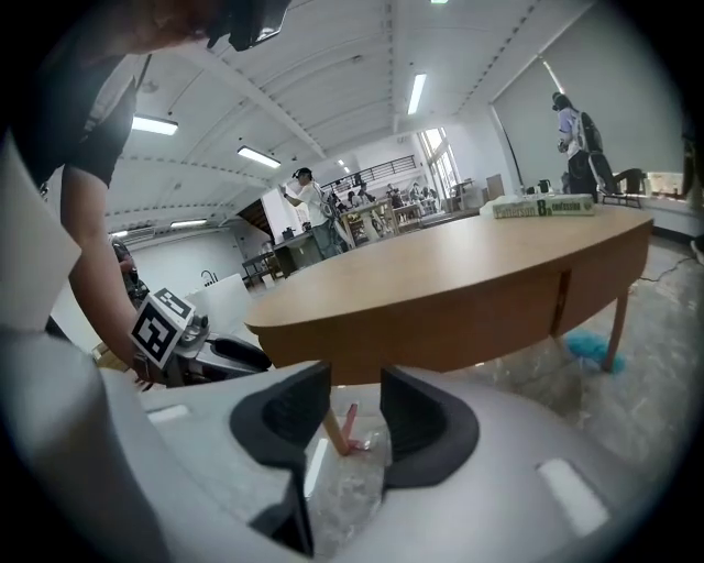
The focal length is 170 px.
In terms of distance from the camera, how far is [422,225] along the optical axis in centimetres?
392.2

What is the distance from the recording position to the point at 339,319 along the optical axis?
0.460 ft

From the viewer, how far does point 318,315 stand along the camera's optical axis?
15.2cm

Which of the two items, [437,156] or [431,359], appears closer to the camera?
[431,359]

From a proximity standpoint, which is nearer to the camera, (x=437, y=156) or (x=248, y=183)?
(x=248, y=183)

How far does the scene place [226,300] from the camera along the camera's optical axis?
6.776 ft

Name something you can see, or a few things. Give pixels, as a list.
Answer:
- book (545, 205)

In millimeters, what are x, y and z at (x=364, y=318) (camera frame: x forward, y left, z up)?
(135, -10, -32)

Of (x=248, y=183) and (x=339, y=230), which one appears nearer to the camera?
(x=339, y=230)

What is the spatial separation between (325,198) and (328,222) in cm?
35.7

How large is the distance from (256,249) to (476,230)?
20.877 ft

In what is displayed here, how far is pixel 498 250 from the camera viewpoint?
152 millimetres

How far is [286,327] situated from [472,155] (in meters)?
5.598

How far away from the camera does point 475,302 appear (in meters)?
0.114

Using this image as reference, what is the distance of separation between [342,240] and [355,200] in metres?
1.618

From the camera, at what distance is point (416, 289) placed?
13.6 cm

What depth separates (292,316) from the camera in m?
0.171

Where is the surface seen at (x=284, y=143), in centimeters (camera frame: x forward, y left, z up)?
(284.8, 147.2, 294.6)
